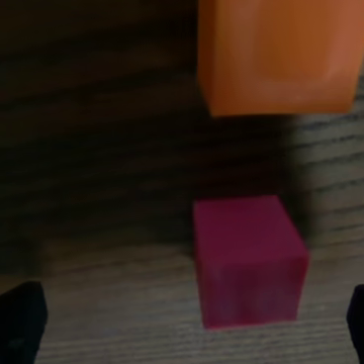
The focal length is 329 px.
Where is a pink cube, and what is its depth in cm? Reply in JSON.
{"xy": [249, 259], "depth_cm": 7.6}
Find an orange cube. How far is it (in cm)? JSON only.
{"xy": [286, 54], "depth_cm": 5.1}
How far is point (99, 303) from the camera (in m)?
0.116
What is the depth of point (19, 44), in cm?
7.1
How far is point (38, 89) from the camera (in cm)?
7.6
